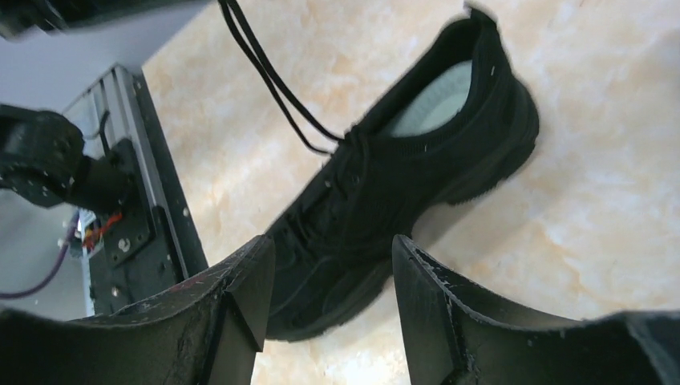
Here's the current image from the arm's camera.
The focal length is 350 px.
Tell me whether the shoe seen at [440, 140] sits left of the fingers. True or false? false
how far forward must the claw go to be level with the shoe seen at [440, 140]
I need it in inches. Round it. 3
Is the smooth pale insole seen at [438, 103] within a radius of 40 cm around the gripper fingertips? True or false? true
